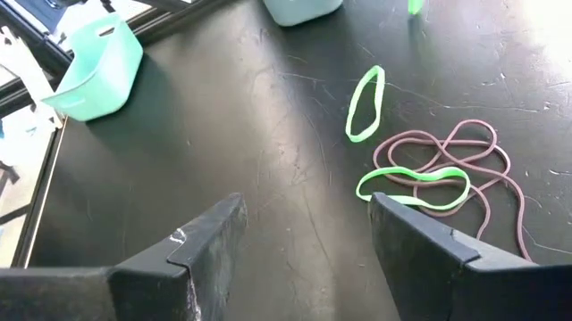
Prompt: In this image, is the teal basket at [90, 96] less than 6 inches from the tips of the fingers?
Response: no

